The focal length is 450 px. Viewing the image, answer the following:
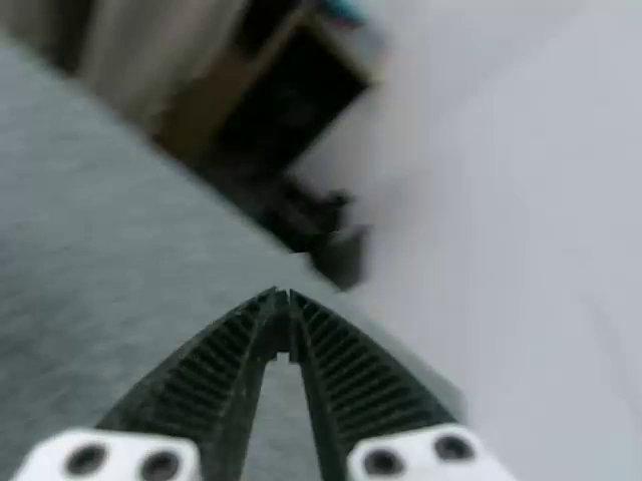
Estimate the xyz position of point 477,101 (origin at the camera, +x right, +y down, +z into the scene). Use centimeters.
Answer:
(42.5, -34.5, 119.2)

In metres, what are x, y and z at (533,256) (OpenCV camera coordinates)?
(0.379, 0.038, 0.794)

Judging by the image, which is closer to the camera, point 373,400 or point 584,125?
point 373,400

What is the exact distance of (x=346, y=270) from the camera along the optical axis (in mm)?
1264

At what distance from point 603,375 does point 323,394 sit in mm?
634

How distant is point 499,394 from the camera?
2.267 feet

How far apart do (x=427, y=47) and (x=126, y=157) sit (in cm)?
127.4

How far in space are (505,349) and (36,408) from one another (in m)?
0.65

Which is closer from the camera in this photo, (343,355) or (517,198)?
(343,355)

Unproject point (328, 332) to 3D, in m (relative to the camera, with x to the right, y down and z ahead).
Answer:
(0.003, 0.024, 0.111)

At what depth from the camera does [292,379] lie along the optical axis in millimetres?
495

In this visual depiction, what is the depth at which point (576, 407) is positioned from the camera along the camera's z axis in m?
0.59

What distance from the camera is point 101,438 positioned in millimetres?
74

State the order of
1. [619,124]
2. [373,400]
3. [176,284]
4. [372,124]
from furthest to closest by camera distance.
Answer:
1. [372,124]
2. [619,124]
3. [176,284]
4. [373,400]

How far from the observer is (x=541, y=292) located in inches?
29.05

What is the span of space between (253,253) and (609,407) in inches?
18.80

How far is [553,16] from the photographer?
1.12 m

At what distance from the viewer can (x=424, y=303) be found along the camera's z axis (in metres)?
0.95

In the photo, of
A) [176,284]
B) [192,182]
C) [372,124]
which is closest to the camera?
[176,284]

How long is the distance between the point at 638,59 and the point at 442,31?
76.5 cm

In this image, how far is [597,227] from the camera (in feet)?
2.37

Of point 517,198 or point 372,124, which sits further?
point 372,124

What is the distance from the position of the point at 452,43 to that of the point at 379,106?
0.30m
